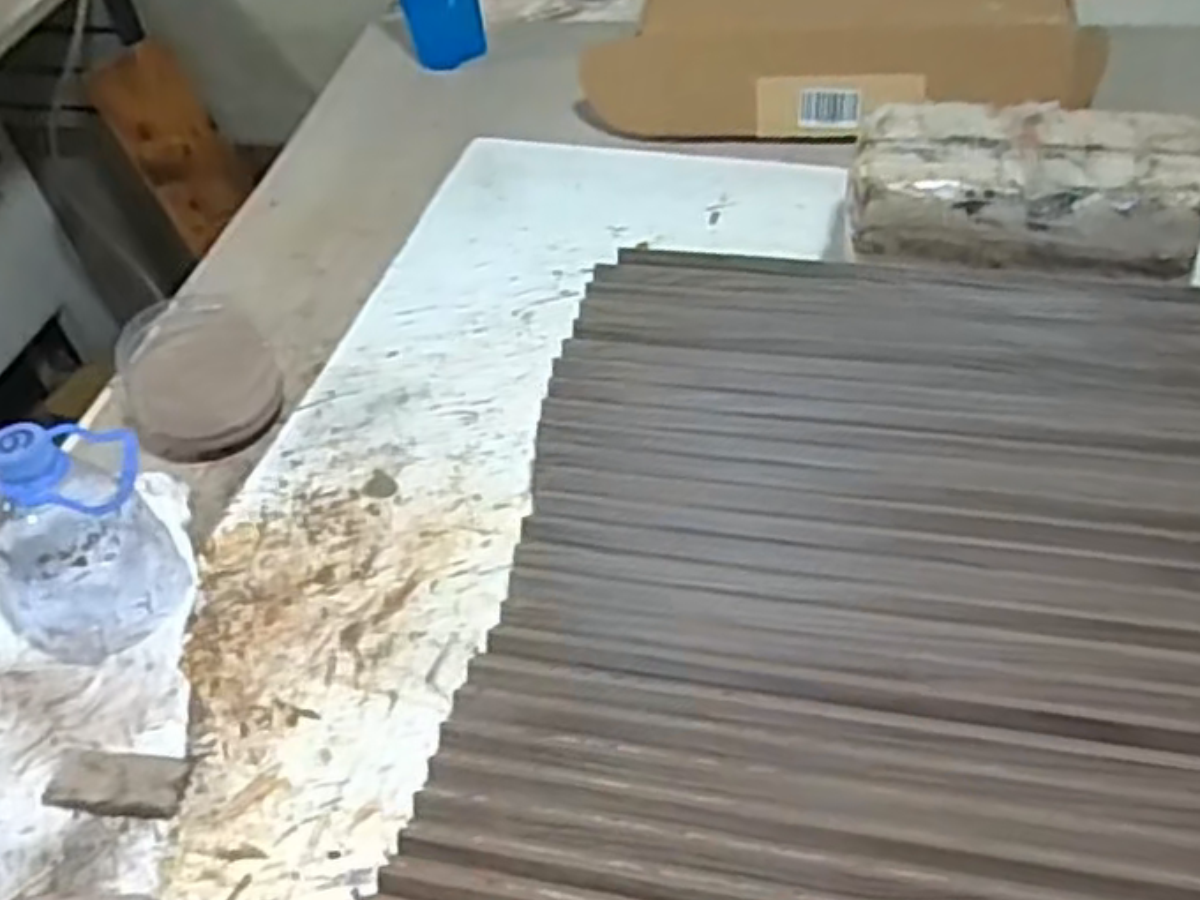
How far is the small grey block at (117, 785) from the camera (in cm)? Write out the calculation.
Edges: (51, 779), (186, 790)
Real size ≈ 7.1 cm
Apparent size = √((186 - 51)² + (790 - 779)²) = 135 px
Focal length ≈ 1080 px
Distance from the camera = focal length × real size / apparent size = 1080 × 7.1 / 135 = 56.8 cm
